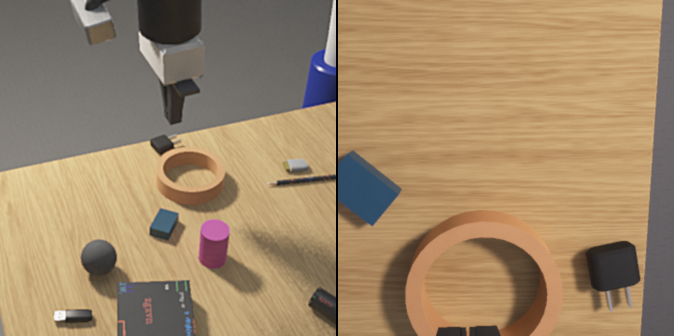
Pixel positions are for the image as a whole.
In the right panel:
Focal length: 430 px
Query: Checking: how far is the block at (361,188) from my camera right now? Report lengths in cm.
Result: Its depth is about 24.6 centimeters.
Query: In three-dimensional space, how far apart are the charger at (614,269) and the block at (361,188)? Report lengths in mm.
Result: They're about 161 millimeters apart.
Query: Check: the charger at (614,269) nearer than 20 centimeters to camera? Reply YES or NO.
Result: NO
